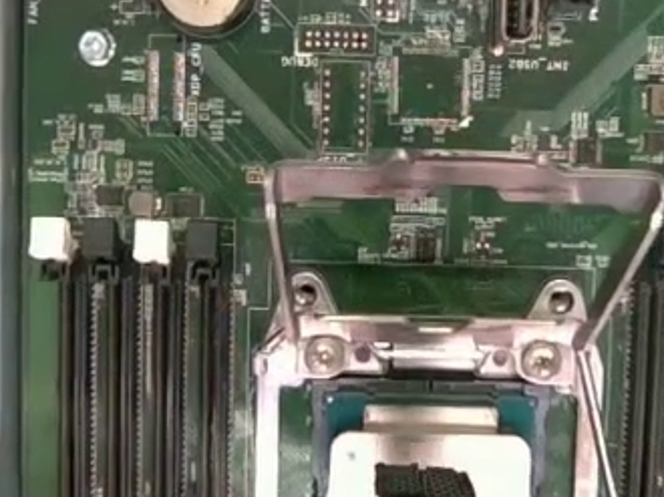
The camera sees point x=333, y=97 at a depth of 0.173 meters.
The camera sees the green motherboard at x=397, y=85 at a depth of 0.172 meters.
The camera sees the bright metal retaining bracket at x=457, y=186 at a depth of 0.174 meters.
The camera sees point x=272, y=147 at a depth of 0.175 meters.
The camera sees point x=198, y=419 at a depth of 0.181 meters.
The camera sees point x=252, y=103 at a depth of 0.174 meters.
